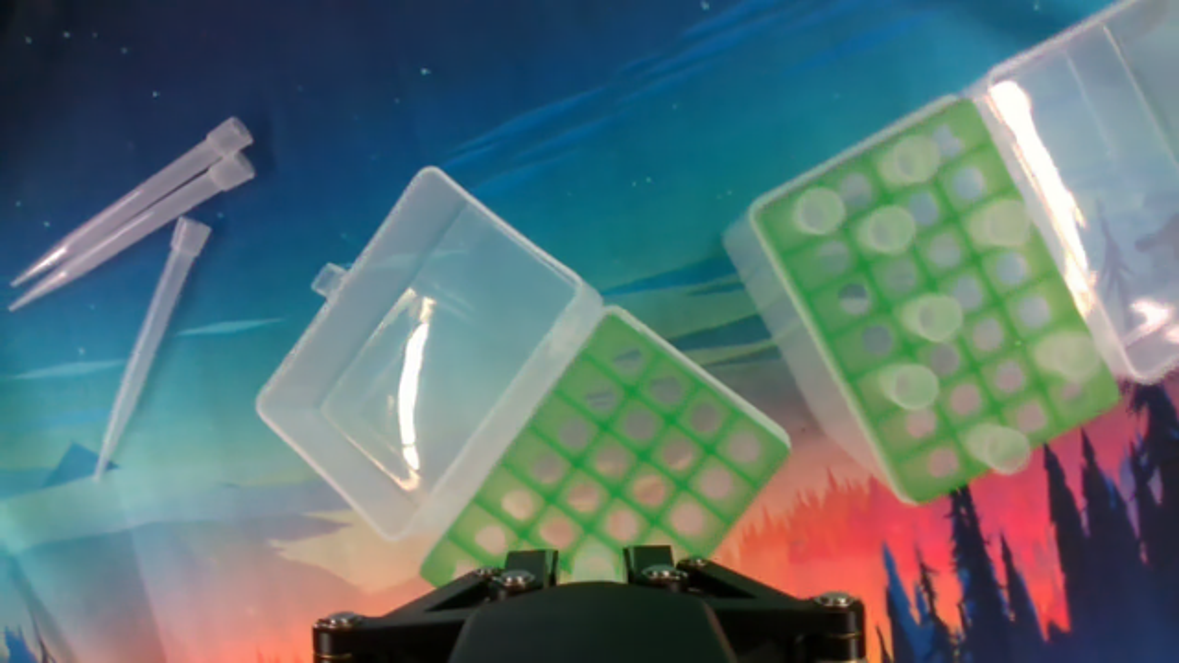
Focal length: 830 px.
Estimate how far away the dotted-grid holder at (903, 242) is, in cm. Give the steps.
True size ≈ 12.1 cm
Opposite edges: (857, 154), (1018, 469)
Size in the image = √((1018 − 857)² + (469 − 154)²) = 354 px
Depth = focal length × true size / size in the image = 830 × 12.1 / 354 = 28.4 cm
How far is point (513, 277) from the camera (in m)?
0.44
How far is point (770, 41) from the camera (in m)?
0.42
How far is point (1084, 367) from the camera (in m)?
0.29
